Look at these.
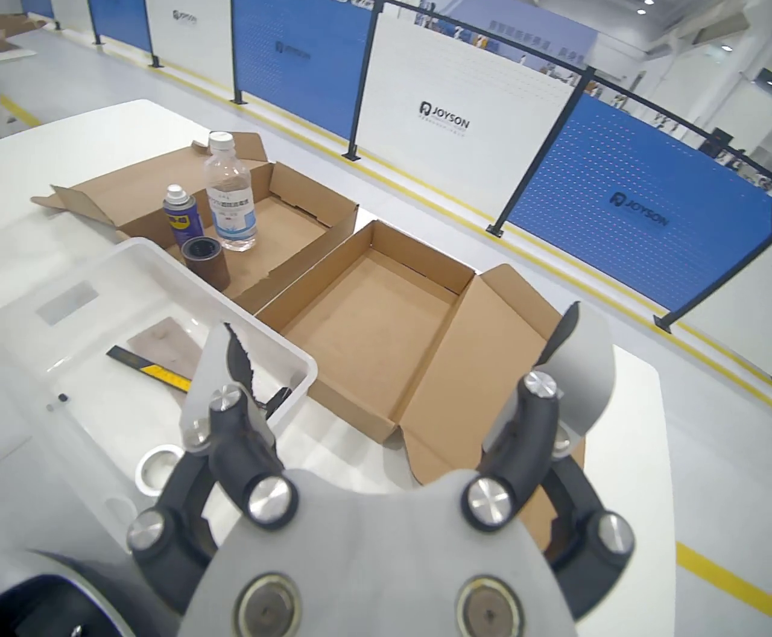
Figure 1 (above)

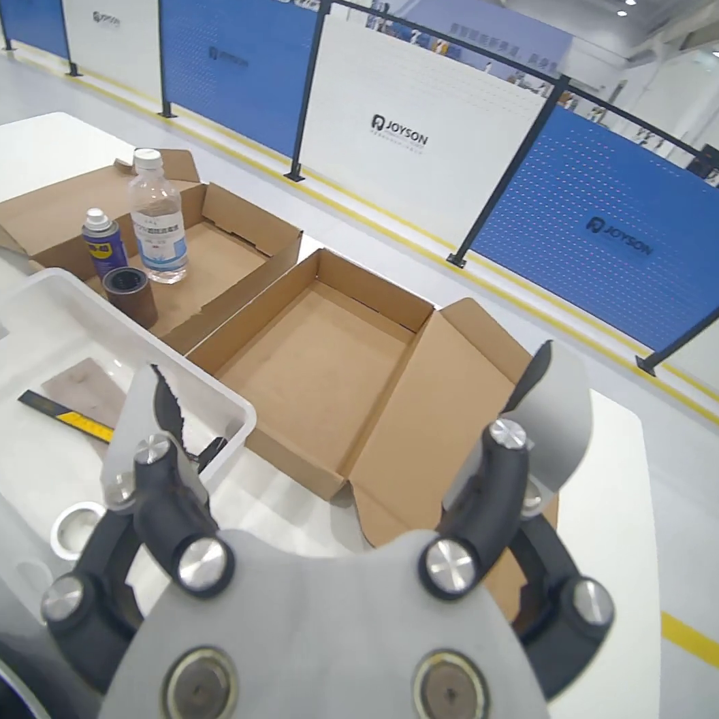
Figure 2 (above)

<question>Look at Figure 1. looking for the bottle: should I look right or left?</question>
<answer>Left.</answer>
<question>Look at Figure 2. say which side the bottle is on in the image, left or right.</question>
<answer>Left.</answer>
